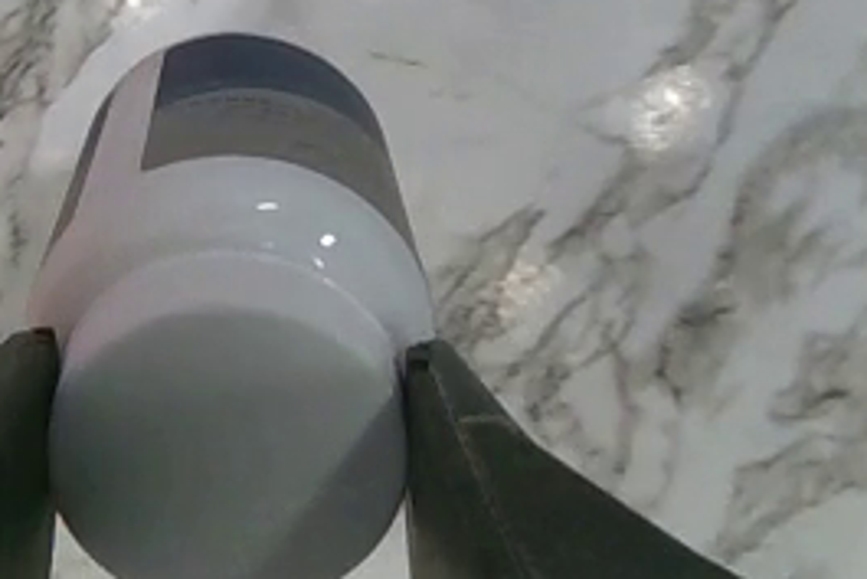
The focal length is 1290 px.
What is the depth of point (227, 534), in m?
0.137
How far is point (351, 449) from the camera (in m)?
0.134
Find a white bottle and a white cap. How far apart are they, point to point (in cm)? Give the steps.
White bottle: pixel (230, 292), depth ~ 12.9 cm
White cap: pixel (230, 446), depth ~ 13.4 cm
Difference in the image plane ~ 1.6 cm
Depth difference = 13.4 - 12.9 = 0.5 cm
Straight-line distance = sqrt(difference in the image plane**2 + depth difference**2) = sqrt(1.6**2 + 0.5**2) = 1.7 cm
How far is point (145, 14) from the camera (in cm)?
28.9
